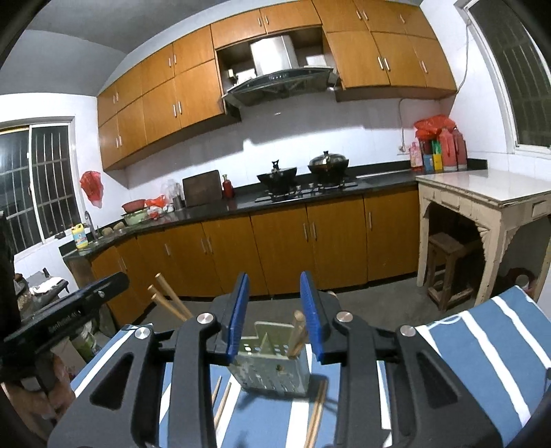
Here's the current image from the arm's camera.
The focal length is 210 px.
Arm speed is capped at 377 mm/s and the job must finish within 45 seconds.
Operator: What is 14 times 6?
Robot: 84
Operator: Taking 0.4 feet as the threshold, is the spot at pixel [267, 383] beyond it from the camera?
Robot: yes
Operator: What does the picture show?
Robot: A kitchen with wooden cabinets and a dark counter, seen past dark gripper arms above a blue and white striped cloth with a pale basket and thin sticks on it.
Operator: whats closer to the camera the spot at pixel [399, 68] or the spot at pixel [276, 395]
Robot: Should be the spot at pixel [276, 395].
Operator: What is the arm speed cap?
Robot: 377 mm/s
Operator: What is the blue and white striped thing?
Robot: Cloth
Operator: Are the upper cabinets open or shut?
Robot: Shut
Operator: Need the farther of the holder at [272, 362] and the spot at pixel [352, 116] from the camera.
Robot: The spot at pixel [352, 116].
